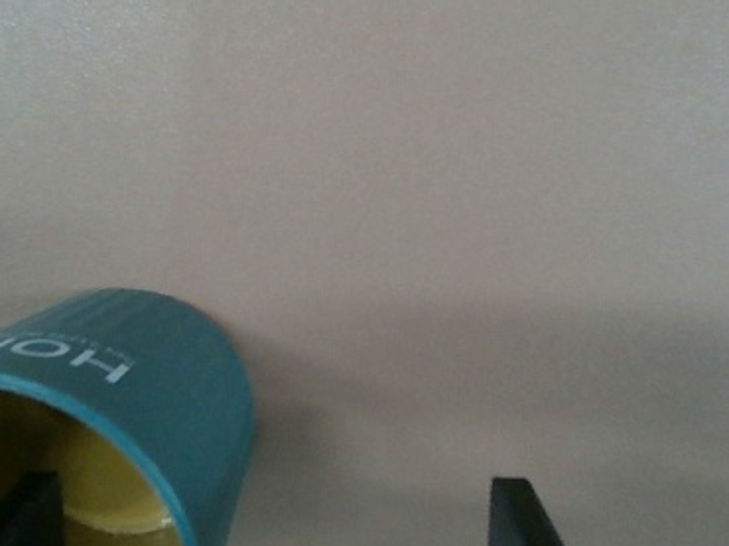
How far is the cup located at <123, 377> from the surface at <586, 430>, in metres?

0.136 metres

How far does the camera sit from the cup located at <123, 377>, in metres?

0.158 metres

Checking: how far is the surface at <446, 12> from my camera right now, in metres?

0.207 metres

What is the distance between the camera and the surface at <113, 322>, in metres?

0.185 metres

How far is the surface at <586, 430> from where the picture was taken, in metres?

0.227 metres

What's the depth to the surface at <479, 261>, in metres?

0.219 metres

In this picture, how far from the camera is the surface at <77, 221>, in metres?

0.215 metres

